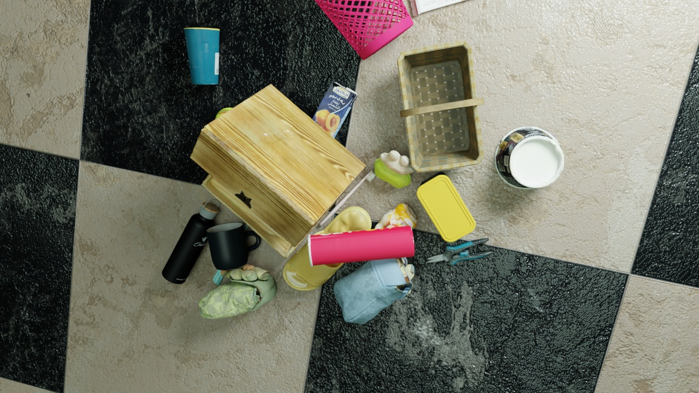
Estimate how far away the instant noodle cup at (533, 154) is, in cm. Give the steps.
Edges: (494, 157), (564, 157)
Actual size parallel to the image plane: about 14.4 cm
Size in the image = 564 - 494 = 70 px
Focal length: about 500 px
Distance = focal length * actual size / size in the image = 500 * 14.4 / 70 = 102.9 cm
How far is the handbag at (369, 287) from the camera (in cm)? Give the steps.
Edges: (341, 310), (412, 264)
Actual size parallel to the image plane: about 19.3 cm
Size in the image = sqrt((412 - 341)^2 + (310 - 264)^2) = 85 px
Distance = focal length * actual size / size in the image = 500 * 19.3 / 85 = 113.5 cm
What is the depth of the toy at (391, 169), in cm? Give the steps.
Edges: (375, 160), (411, 181)
Actual size parallel to the image plane: about 9.1 cm
Size in the image = sqrt((411 - 375)^2 + (181 - 160)^2) = 42 px
Distance = focal length * actual size / size in the image = 500 * 9.1 / 42 = 108.3 cm
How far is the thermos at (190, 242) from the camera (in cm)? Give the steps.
Edges: (213, 202), (170, 282)
Actual size parallel to the image plane: about 22.1 cm
Size in the image = sqrt((213 - 170)^2 + (282 - 202)^2) = 91 px
Distance = focal length * actual size / size in the image = 500 * 22.1 / 91 = 121.4 cm
